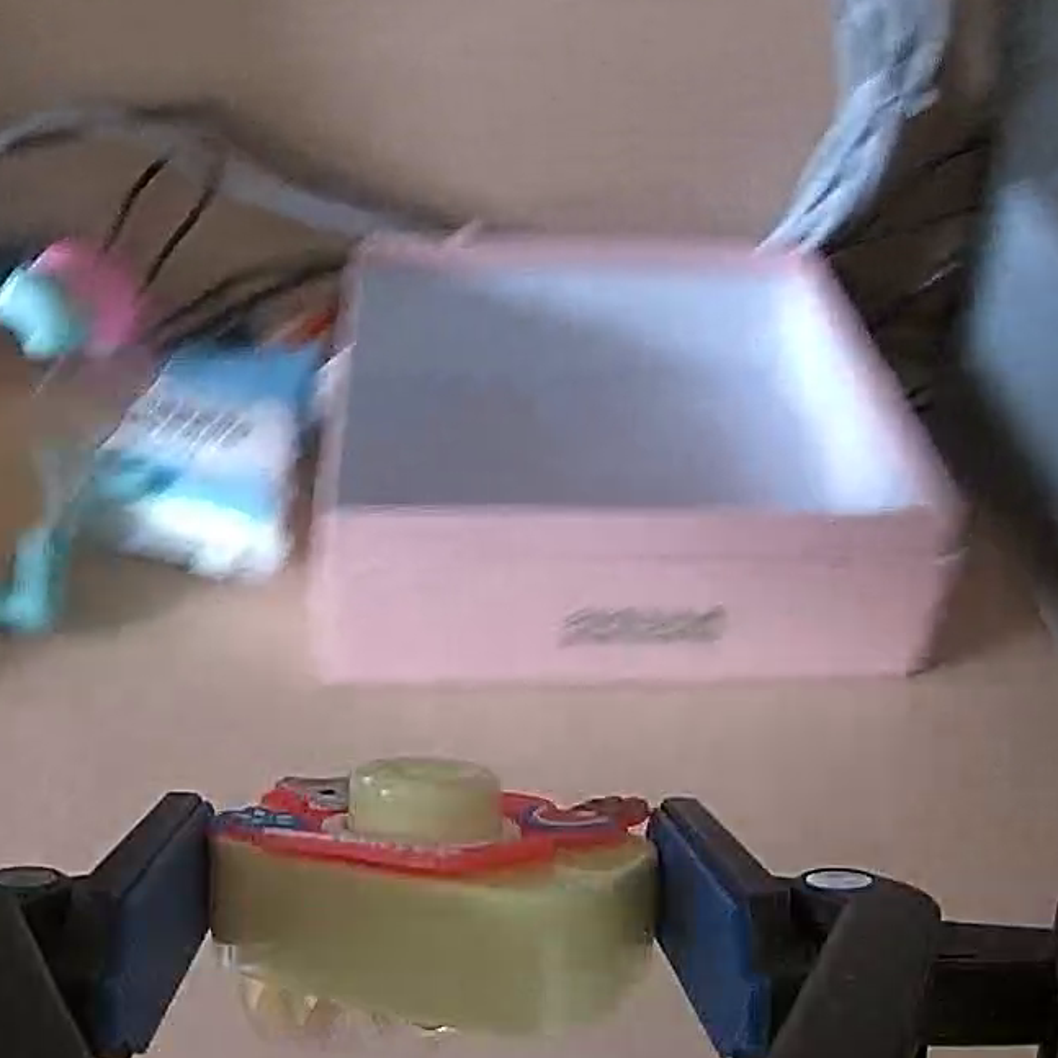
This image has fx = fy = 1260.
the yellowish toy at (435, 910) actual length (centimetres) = 4
